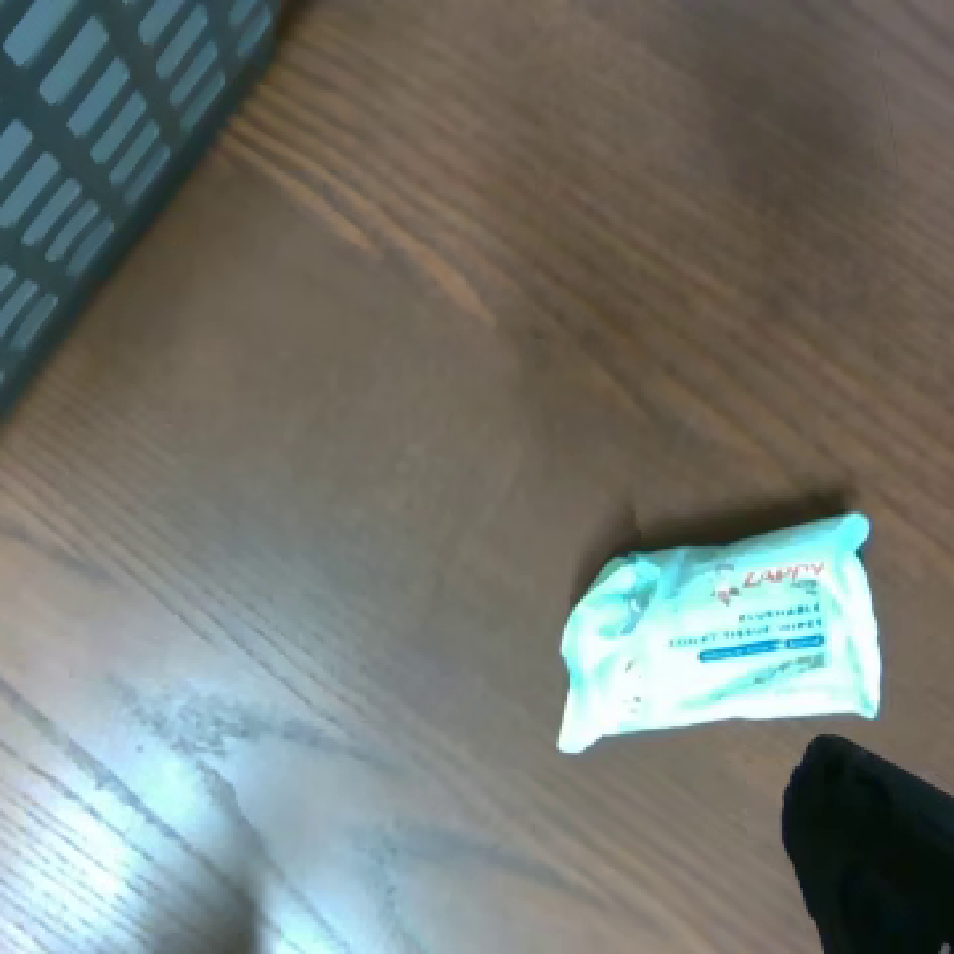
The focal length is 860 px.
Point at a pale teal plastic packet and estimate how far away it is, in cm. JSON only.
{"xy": [716, 632], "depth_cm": 33.7}
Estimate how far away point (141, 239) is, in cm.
38.1
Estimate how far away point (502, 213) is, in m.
0.374
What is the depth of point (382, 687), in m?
0.367
